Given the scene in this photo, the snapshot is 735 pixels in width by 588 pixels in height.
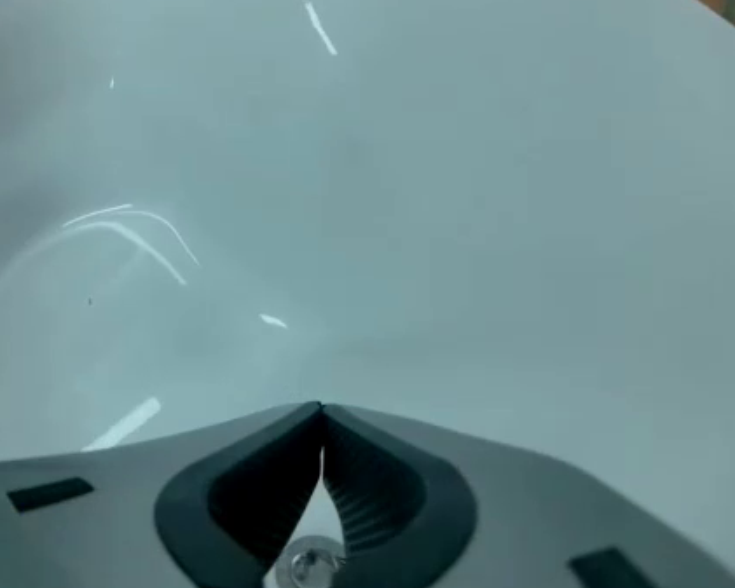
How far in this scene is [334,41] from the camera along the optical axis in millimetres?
152

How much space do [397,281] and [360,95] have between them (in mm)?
155

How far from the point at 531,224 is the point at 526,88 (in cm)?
8.6

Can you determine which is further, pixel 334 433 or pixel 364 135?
pixel 364 135

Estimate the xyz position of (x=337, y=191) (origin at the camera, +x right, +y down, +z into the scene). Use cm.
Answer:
(-2.4, -9.0, 21.9)

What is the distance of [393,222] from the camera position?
0.694ft

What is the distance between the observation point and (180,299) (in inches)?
10.85

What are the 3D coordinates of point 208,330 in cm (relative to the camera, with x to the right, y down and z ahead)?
(-18.1, 4.5, 26.9)

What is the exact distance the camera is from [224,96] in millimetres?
211

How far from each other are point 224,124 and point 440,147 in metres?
0.229

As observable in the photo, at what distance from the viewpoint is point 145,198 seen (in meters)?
0.297

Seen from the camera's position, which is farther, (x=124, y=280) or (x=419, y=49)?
(x=124, y=280)

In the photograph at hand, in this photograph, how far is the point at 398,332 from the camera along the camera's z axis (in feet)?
0.796

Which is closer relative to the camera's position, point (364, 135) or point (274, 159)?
point (364, 135)

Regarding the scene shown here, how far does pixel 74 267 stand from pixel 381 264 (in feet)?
1.552

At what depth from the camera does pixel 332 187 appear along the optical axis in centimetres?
21.9

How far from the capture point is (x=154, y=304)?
0.270m

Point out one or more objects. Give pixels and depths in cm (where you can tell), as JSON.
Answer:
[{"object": "bathtub", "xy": [493, 145], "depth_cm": 15.2}, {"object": "drain stopper", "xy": [311, 566]}]
